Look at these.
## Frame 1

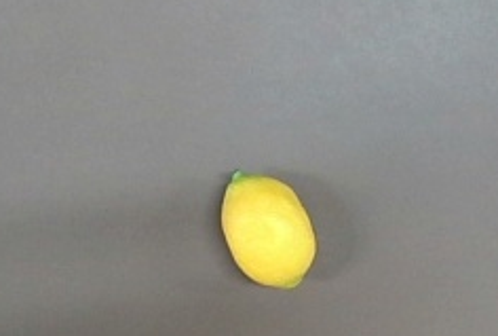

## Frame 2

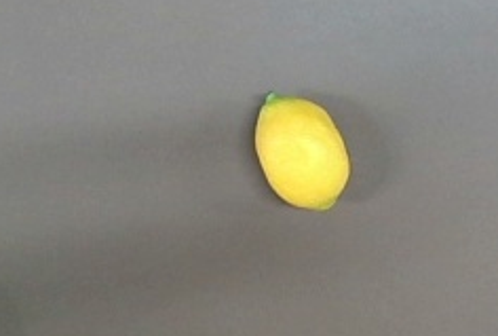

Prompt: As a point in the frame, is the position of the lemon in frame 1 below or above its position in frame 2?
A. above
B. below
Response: B. below

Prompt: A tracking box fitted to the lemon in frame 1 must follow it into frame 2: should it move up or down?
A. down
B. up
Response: B. up

